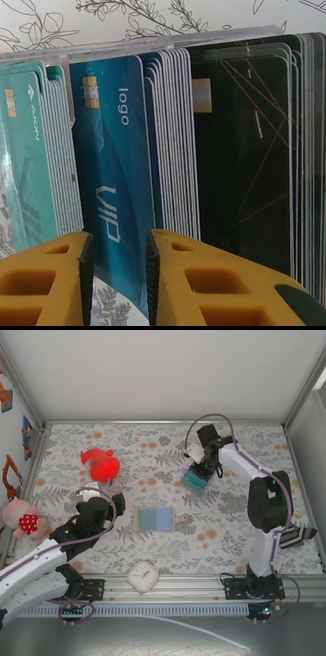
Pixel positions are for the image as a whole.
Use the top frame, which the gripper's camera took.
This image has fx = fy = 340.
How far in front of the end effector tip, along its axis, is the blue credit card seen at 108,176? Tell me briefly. 1.1 inches forward.
